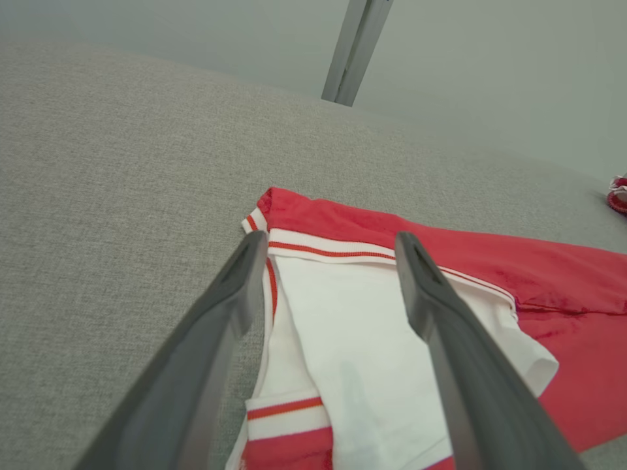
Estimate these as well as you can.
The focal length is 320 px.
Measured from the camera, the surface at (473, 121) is 77.3 cm away.
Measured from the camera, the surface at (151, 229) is 19.2 cm away.
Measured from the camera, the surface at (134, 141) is 23.7 cm away.
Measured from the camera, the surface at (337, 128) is 34.3 cm away.
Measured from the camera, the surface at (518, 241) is 26.8 cm away.
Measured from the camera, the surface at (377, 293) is 20.3 cm away.
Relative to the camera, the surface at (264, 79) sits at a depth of 65.0 cm.
